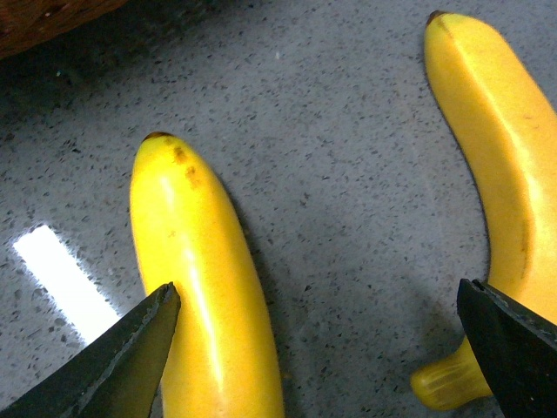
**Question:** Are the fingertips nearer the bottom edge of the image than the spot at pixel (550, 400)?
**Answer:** no

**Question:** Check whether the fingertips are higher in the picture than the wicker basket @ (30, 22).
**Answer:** no

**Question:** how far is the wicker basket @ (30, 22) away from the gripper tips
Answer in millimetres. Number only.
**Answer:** 129

